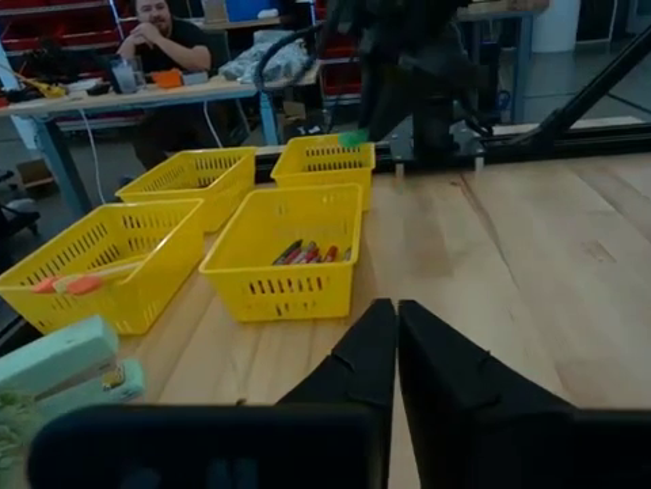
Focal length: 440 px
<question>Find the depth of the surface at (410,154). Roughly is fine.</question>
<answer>60 cm</answer>
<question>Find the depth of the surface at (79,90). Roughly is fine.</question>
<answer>218 cm</answer>
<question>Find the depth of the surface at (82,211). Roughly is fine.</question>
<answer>267 cm</answer>
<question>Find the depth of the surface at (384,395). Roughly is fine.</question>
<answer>6 cm</answer>
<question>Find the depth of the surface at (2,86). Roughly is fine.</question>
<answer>223 cm</answer>
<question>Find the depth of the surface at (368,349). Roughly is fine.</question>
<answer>8 cm</answer>
